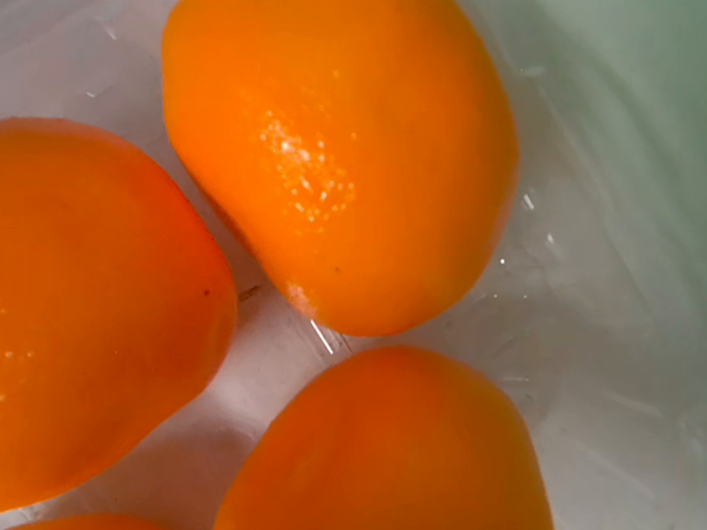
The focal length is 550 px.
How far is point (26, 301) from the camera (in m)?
0.08
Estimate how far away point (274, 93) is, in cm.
8.9
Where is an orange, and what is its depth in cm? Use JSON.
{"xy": [339, 112], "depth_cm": 8.9}
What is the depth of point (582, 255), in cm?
16.9
